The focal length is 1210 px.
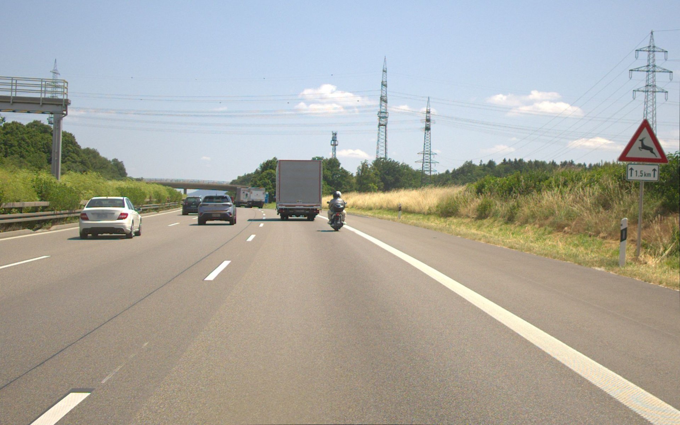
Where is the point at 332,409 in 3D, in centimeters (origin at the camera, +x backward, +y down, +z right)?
(-856, 141, -4)

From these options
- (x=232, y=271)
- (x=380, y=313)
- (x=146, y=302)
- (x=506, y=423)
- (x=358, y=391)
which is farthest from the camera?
(x=232, y=271)

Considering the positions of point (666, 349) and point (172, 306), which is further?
point (172, 306)

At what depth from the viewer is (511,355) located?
11.5 m

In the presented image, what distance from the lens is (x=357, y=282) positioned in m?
20.3

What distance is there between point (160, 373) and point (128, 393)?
100cm

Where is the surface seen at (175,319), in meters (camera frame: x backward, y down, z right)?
(-14.32, 1.30, -1.91)

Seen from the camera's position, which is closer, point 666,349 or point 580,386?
point 580,386

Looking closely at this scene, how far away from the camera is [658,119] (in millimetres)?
28297

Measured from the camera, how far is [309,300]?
55.6 feet

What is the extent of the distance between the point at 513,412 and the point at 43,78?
57560mm

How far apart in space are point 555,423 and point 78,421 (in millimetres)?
3184

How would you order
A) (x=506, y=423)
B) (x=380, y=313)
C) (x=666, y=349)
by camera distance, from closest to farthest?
(x=506, y=423) → (x=666, y=349) → (x=380, y=313)

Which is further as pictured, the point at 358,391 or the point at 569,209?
the point at 569,209

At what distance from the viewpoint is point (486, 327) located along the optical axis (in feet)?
45.0

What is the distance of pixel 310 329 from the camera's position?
13439 millimetres

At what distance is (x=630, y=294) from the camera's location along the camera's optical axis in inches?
724

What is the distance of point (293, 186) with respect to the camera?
224ft

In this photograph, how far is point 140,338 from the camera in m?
12.6

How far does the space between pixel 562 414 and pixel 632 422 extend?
1.54 ft

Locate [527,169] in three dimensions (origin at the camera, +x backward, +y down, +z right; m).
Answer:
(-60.01, -1.88, 9.36)

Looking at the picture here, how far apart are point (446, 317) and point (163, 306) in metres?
3.75

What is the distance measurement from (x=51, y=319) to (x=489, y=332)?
513cm
